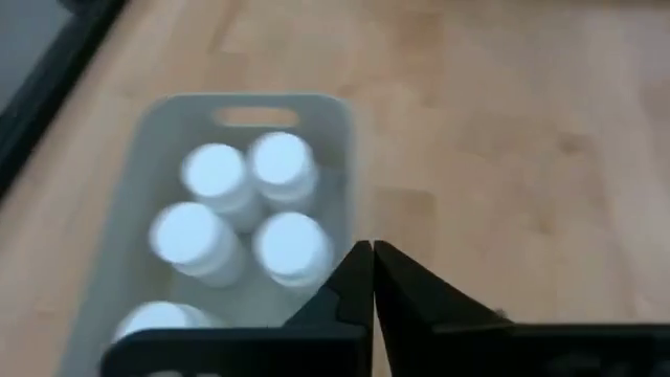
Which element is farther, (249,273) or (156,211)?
(249,273)

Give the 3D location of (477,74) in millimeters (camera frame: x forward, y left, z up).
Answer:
(323, -134, 112)

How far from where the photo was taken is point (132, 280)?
0.202 m

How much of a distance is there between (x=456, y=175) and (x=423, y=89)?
3.67 inches

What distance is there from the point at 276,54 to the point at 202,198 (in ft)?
0.671

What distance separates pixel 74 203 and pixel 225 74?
176 millimetres

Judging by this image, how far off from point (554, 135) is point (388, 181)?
0.498 feet

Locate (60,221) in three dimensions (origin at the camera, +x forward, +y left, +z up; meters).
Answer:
(0.276, 0.229, -0.024)

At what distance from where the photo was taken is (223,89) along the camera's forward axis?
0.328 metres

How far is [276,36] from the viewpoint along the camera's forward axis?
357mm

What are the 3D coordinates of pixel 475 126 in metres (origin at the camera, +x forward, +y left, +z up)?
(0.299, -0.122, 0.058)

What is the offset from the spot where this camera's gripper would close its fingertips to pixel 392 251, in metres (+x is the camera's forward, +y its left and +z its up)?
(-0.014, -0.005, 0.002)

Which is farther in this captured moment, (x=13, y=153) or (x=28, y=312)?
(x=13, y=153)

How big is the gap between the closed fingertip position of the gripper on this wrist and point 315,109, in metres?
0.139

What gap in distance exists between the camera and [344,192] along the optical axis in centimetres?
27.5

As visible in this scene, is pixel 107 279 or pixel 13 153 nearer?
pixel 107 279

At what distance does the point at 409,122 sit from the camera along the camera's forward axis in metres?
0.303

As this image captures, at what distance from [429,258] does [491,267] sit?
0.045m

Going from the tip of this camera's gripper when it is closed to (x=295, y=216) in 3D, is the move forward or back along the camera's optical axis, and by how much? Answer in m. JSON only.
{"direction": "forward", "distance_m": 0.082}

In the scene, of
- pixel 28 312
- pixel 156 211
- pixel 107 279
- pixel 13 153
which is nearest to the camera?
pixel 107 279

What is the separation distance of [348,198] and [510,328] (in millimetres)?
229

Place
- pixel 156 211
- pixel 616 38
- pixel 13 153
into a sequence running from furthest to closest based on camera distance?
pixel 616 38 > pixel 13 153 > pixel 156 211

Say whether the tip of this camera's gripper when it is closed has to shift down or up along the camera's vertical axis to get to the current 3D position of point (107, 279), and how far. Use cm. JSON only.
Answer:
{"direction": "down", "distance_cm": 2.8}

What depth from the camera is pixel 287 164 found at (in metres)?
0.204

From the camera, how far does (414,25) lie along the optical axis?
35.5 centimetres

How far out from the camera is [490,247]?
25.3 cm

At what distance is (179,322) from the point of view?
0.542 ft
